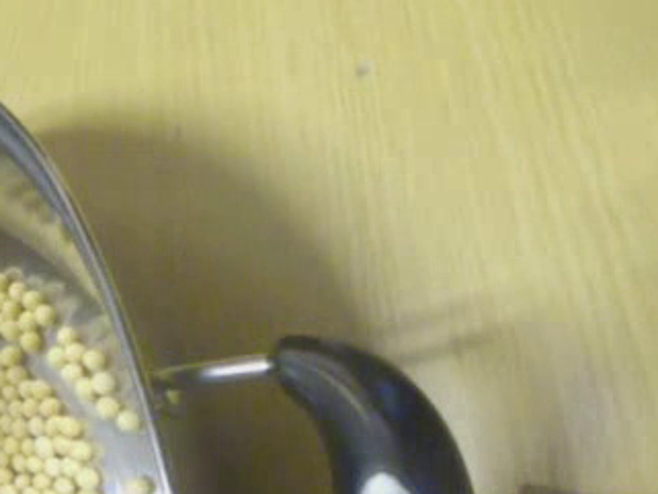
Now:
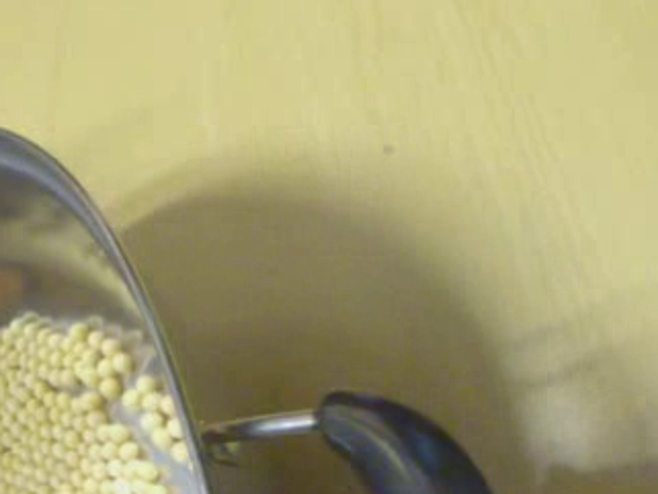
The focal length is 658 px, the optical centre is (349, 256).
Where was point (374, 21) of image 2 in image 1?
out of view
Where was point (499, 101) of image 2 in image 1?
[494, 32]
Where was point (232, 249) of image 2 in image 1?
[151, 176]
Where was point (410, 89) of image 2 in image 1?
[389, 8]
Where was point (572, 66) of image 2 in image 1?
[585, 4]
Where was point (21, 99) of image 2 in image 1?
out of view
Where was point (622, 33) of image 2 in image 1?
out of view
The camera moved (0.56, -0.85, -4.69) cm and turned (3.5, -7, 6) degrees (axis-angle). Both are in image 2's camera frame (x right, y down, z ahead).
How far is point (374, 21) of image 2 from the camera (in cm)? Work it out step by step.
Match in image 1: out of view, so can't triangulate
Depth by eye ≈ 29.0 cm
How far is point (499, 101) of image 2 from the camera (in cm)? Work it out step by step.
Match in image 1: (494, 32)
Lens distortion: too large to triangulate
Depth by eye ≈ 25.1 cm
